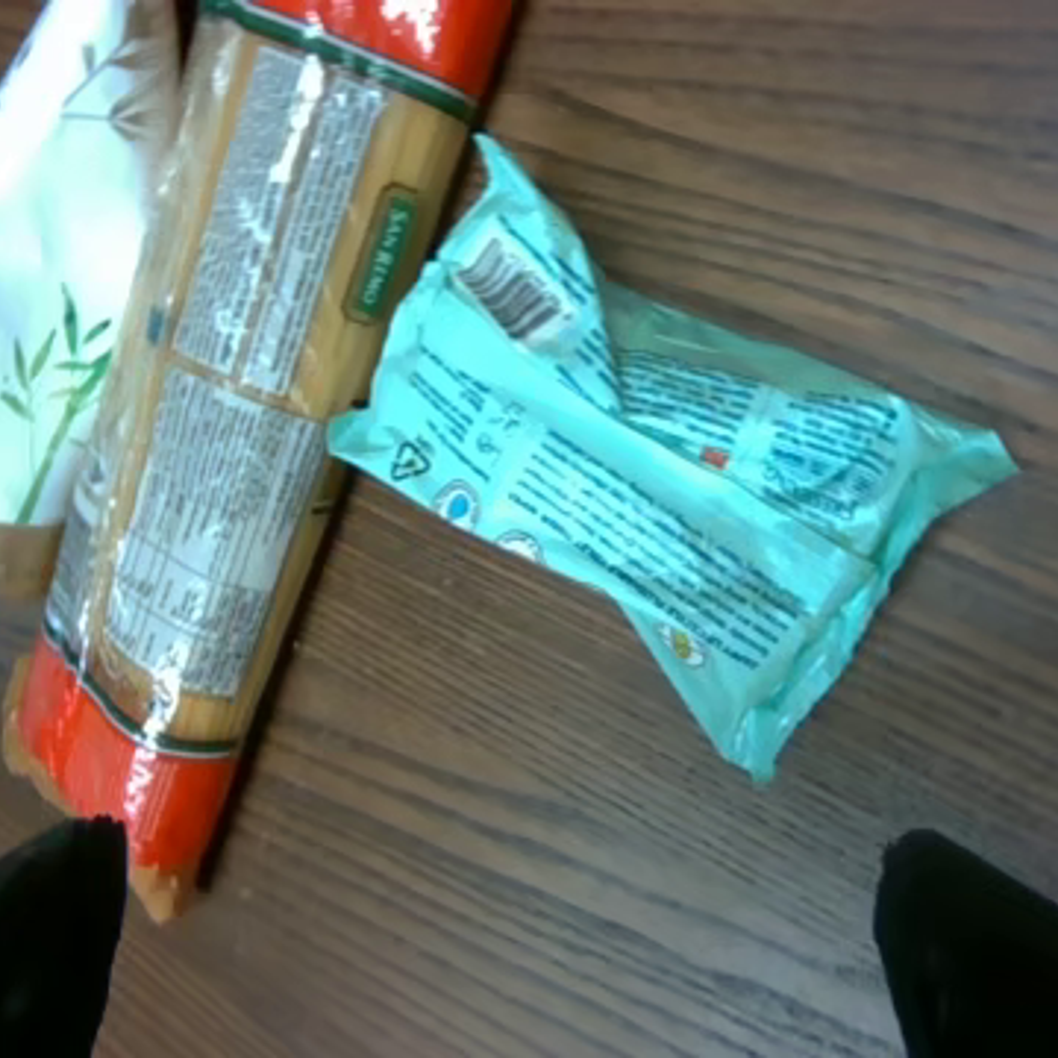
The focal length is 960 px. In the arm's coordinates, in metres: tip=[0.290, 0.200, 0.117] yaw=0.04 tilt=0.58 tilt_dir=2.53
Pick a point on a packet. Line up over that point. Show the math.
Packet: at (633, 442)
Going straight down, the gripper lands at: (746, 667)
Offset right in the image ~ -0.022 m
Offset up in the image ~ 0.043 m
Image right, in the arm's axes = (cos(yaw), sin(yaw)) = (cos(0.04), sin(0.04)) = (0.999, 0.040)
Image up, in the arm's axes = (-sin(yaw), cos(yaw)) = (-0.040, 0.999)
Move = offset right * image right + offset up * image up = -0.022 * (0.999, 0.040) + 0.043 * (-0.040, 0.999) = (-0.024, 0.042) m
Target = tip + move = (0.290, 0.200) + (-0.024, 0.042) = (0.266, 0.242) m
Length of the move = sqrt((-0.024)**2 + 0.042**2) = 0.048 m
Already lined up (within 0.02 m)? 0.048 >= 0.02, so no
